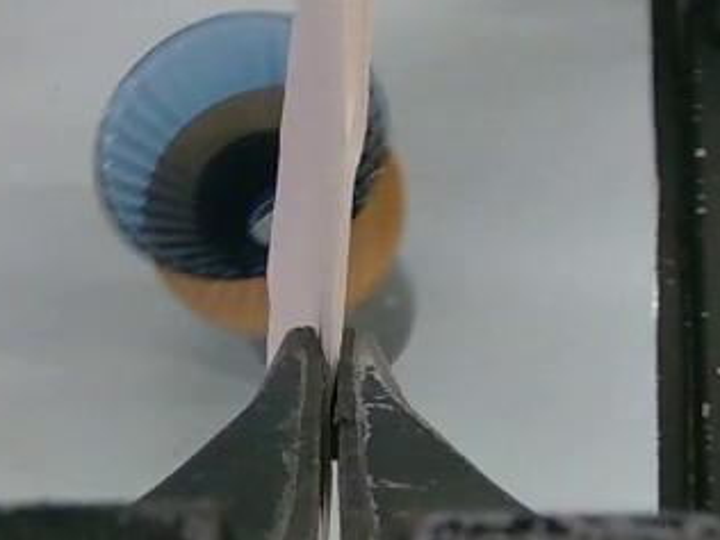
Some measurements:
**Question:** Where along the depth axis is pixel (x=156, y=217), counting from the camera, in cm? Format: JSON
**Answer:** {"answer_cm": 29.8}

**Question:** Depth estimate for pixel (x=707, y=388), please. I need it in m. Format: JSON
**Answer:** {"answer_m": 0.432}

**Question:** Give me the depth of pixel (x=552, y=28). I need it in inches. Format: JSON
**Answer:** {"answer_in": 19.9}

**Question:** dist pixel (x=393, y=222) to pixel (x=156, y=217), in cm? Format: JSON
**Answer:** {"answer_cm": 8.7}

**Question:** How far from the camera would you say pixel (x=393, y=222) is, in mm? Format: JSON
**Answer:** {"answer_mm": 330}

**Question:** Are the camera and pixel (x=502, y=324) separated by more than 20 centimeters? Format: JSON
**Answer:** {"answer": true}

